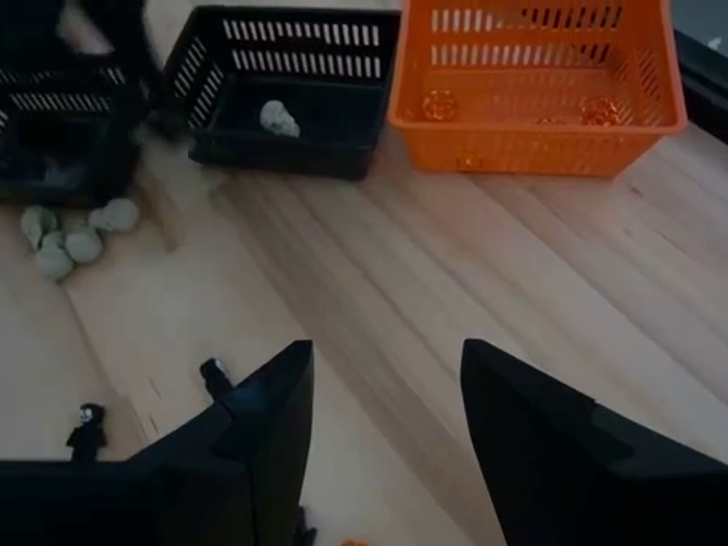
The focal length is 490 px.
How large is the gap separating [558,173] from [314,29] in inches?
7.57

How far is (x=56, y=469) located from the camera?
34 mm

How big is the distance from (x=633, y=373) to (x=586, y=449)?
0.23m

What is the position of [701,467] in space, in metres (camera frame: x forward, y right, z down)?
(0.057, 0.038, 0.022)

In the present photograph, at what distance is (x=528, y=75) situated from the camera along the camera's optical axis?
35.4 cm

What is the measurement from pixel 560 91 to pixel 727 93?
0.10 metres

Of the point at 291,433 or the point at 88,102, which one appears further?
the point at 88,102

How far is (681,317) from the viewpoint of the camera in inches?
10.80

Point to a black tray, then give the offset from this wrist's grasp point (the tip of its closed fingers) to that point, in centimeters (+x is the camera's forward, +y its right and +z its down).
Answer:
(15, 131), offset (27.8, -29.1, -13.6)

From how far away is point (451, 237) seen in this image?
30.9 cm

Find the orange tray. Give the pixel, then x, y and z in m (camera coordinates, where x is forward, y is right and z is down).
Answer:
(537, 84), at (0.351, 0.121, -0.132)

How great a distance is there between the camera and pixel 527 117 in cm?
34.1

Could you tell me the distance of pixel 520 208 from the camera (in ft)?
1.03

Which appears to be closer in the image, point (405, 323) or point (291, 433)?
point (291, 433)

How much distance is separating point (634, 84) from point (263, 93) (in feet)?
0.83

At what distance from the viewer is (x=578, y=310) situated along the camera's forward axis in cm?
28.2

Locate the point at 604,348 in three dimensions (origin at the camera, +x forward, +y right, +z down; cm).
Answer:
(27.2, 13.0, 4.1)

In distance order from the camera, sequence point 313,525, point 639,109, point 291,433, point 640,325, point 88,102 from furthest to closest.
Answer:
point 88,102 > point 639,109 > point 640,325 > point 313,525 > point 291,433

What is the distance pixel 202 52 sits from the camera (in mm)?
349
